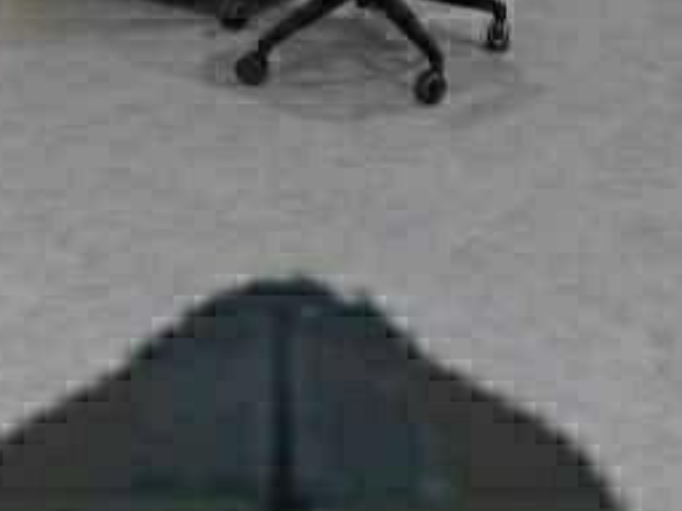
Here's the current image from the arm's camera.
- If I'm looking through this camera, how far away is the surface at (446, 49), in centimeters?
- 344.2 centimeters
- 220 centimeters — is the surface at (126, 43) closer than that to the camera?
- nope
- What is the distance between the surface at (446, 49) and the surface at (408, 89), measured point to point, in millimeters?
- 229 millimeters
